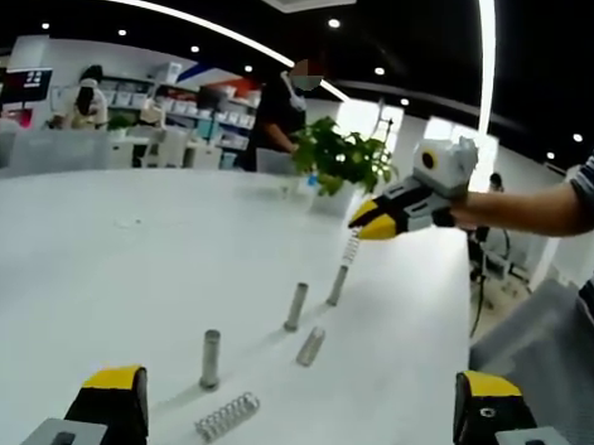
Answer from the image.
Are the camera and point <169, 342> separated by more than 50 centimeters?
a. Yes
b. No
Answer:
b. No
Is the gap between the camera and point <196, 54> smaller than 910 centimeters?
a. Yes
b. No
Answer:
a. Yes
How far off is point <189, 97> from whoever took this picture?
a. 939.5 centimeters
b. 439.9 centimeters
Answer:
b. 439.9 centimeters
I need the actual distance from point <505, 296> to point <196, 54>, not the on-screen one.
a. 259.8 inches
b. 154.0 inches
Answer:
a. 259.8 inches
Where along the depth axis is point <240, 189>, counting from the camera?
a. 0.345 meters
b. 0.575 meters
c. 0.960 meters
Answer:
c. 0.960 meters
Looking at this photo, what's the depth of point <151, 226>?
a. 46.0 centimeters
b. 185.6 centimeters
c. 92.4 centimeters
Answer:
a. 46.0 centimeters
